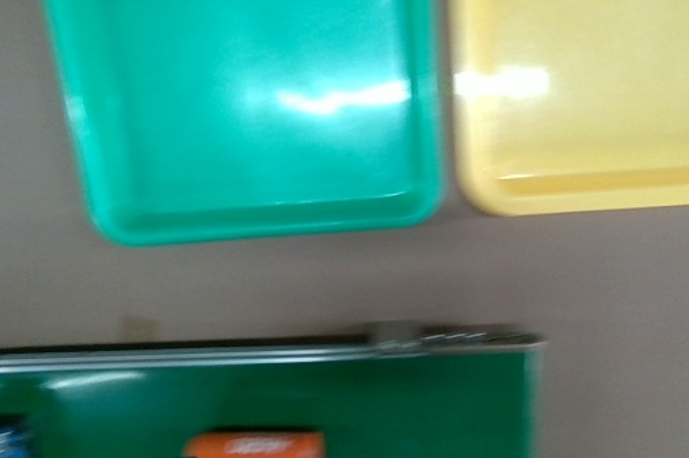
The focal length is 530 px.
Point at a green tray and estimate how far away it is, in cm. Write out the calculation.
Pixel: (251, 98)
Endpoints: (66, 102), (435, 83)
Span in the image = √((435 − 66)² + (102 − 83)²) = 369 px
Actual span ≈ 25.3 cm
Depth = focal length × actual span ÷ span in the image = 530 × 25.3 ÷ 369 = 36.3 cm
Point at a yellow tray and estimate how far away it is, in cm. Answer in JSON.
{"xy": [628, 81], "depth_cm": 37.3}
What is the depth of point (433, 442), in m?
0.370
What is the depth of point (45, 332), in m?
0.420
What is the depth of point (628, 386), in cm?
43.1
